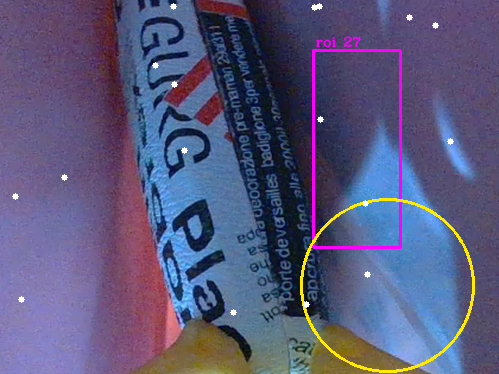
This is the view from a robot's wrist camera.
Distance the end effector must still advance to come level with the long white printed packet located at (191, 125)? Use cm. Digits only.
2.4
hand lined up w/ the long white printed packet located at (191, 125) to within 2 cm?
no
